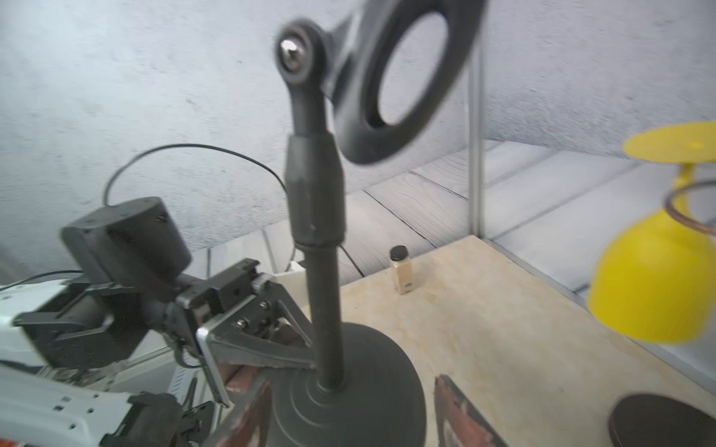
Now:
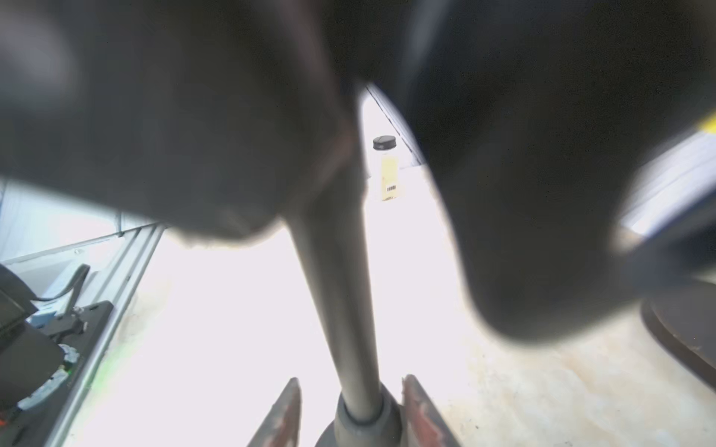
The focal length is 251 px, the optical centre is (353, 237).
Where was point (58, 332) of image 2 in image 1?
[186, 430]
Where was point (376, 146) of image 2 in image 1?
[393, 257]
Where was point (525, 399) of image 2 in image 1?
out of view
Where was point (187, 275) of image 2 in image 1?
hidden
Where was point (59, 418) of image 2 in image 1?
out of view
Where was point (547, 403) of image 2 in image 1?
out of view
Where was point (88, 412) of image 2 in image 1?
out of view
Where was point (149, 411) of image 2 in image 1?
out of view
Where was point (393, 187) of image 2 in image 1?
[410, 283]
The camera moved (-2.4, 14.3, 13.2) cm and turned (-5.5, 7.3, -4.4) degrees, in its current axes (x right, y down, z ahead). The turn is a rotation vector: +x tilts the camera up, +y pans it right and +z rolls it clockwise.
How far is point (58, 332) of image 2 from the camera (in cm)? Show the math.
Same point in image 1: (186, 430)
Lens distortion: small, but non-square pixels can throw off triangulation
Depth by eye ≈ 29.4 cm
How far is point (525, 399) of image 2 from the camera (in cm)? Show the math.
Same point in image 1: out of view, so can't triangulate
Depth by eye ≈ 21.2 cm
